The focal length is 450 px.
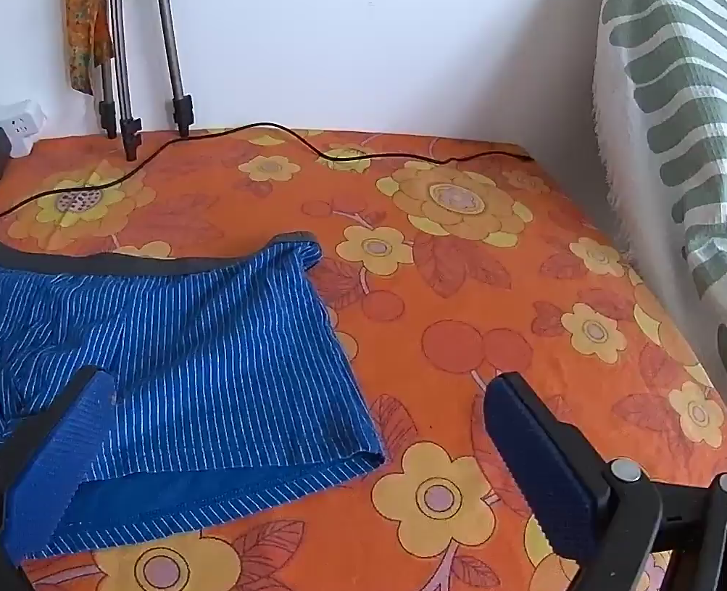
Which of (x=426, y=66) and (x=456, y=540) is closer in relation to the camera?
(x=456, y=540)

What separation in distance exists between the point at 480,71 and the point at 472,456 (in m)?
0.503

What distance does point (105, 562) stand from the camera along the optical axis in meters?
0.164

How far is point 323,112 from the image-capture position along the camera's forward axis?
21.75 inches

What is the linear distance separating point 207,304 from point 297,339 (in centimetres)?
6.6

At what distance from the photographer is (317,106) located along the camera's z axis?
54.6 cm

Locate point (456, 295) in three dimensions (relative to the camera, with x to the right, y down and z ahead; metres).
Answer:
(0.073, 0.001, 0.349)

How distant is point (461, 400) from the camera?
0.274 meters

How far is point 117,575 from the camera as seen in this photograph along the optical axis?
16.0 cm

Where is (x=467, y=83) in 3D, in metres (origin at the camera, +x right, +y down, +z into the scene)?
(0.151, -0.282, 0.553)

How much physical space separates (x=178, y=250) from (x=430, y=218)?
237 millimetres

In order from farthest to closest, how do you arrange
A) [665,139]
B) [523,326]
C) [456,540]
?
[665,139] → [523,326] → [456,540]

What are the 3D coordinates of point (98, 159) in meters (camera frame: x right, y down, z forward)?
(-0.314, -0.159, 0.450)

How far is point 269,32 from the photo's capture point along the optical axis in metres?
0.469

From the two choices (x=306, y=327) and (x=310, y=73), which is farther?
(x=310, y=73)

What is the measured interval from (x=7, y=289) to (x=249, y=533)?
251 mm

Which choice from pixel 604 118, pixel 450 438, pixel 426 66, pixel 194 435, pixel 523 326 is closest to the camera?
pixel 194 435

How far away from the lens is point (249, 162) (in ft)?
1.566

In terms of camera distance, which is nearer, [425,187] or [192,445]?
[192,445]

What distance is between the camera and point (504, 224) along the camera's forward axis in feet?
1.446

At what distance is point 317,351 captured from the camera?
0.283 metres

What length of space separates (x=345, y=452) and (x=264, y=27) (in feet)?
1.582

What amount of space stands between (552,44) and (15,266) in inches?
27.38
